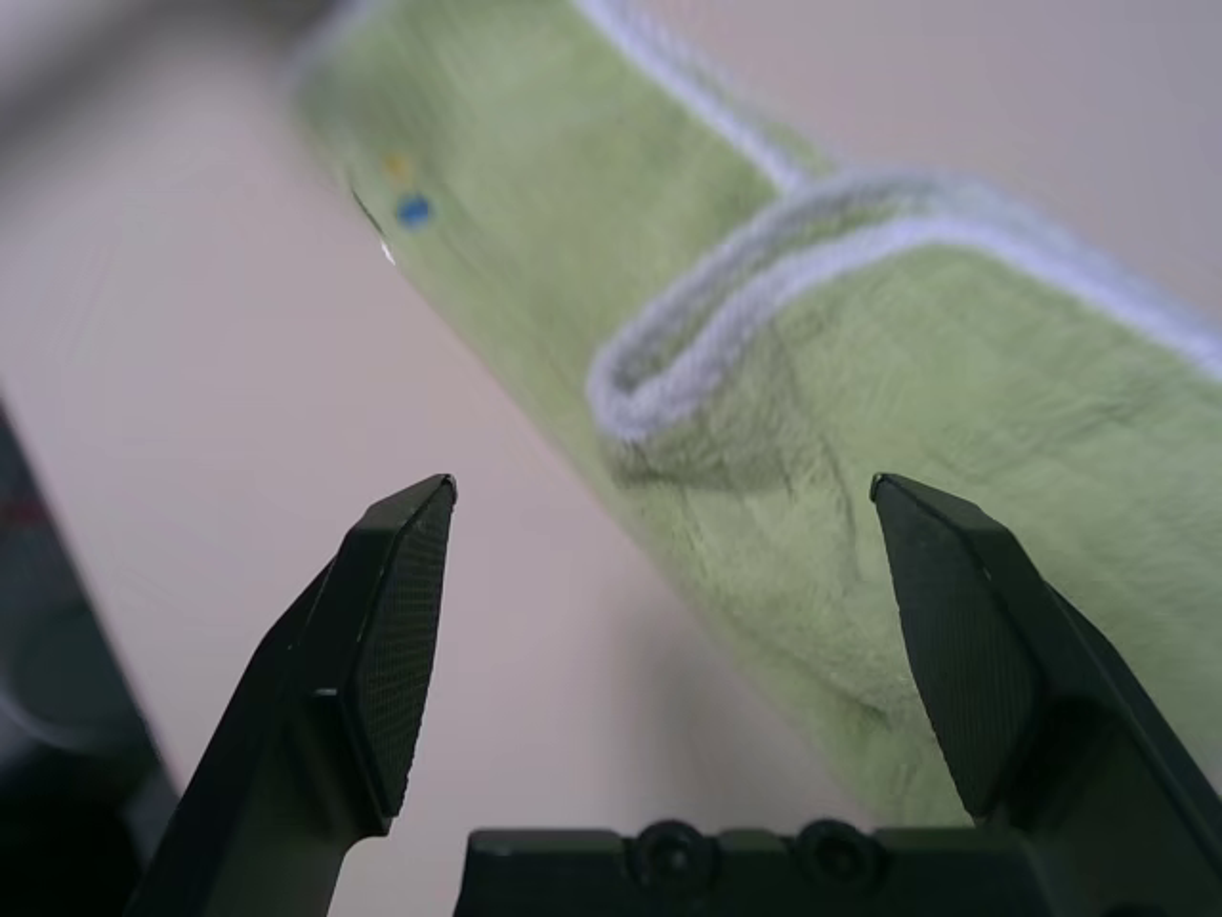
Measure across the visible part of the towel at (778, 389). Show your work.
Actual size ~ 14.4 cm
Edges: (622, 524), (1003, 197)
Size in pixels = sqrt((1003 - 622)**2 + (524 - 197)**2) = 502 px
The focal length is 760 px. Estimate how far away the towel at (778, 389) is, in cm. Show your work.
Distance = focal length * actual size / size in pixels = 760 * 14.4 / 502 = 21.8 cm
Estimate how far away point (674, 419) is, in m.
0.211
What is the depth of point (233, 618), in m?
0.232
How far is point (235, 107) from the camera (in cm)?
28.0
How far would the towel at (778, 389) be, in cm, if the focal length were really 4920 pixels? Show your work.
Distance = focal length * actual size / size in pixels = 4920 * 14.4 / 502 = 141.1 cm
